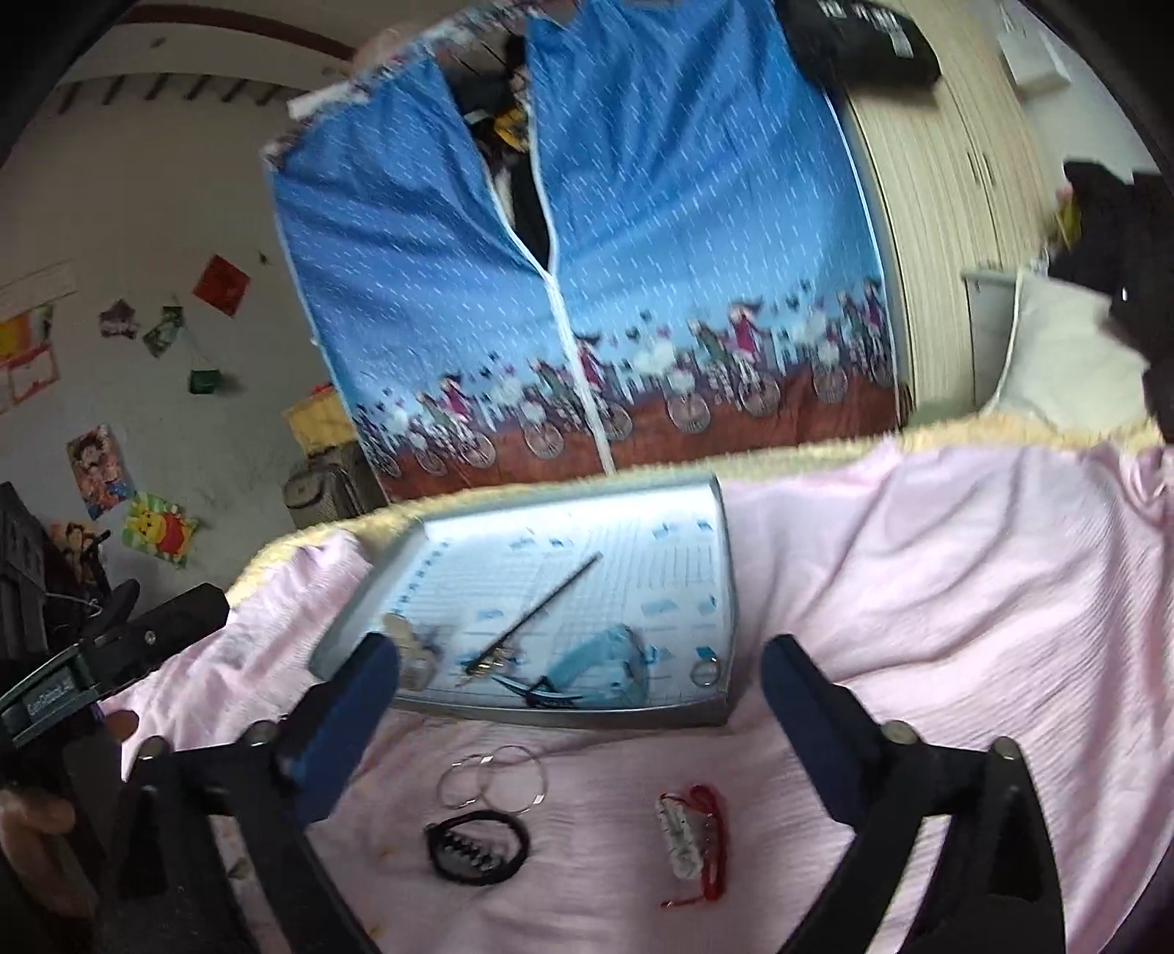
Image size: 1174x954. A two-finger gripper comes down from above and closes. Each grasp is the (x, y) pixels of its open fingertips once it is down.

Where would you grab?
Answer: [[477, 639], [525, 661]]

